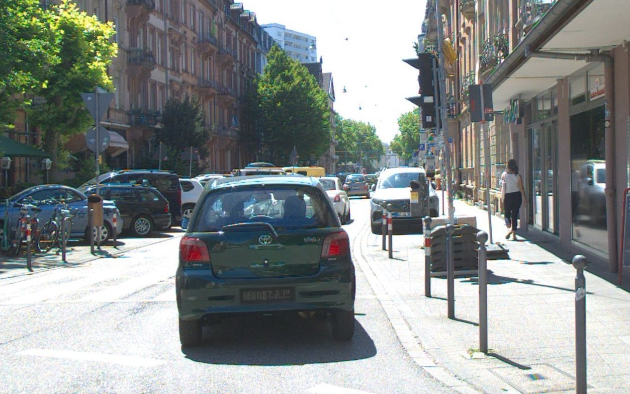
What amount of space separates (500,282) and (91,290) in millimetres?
5861

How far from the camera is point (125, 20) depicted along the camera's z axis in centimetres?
5211

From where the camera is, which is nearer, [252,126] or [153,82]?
[153,82]

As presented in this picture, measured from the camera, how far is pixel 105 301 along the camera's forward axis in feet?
35.2

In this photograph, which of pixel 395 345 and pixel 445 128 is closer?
pixel 395 345

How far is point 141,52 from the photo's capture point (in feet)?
188

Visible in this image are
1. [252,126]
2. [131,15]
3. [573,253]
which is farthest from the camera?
[252,126]

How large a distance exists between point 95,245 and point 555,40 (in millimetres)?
14082

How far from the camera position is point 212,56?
74.2m

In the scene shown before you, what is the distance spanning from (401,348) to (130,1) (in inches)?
2014

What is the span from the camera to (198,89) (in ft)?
229

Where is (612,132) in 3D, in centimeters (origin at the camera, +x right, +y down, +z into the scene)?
(396, -82, 1068)

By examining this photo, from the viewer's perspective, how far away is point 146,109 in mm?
58283

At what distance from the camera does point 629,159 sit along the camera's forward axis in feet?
35.1

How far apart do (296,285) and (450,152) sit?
114ft

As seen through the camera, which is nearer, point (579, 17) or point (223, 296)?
point (223, 296)

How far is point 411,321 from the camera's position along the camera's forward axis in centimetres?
843

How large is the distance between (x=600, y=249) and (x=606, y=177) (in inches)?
38.8

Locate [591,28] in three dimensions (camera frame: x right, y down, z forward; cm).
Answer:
(325, -189, 941)

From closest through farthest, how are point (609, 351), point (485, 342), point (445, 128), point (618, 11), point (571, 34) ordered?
point (609, 351), point (485, 342), point (618, 11), point (571, 34), point (445, 128)

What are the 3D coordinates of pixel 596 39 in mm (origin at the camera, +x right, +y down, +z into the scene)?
(3627, -1932, 10312)

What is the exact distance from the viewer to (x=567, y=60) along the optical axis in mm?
11382

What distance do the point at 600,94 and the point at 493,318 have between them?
4099 millimetres
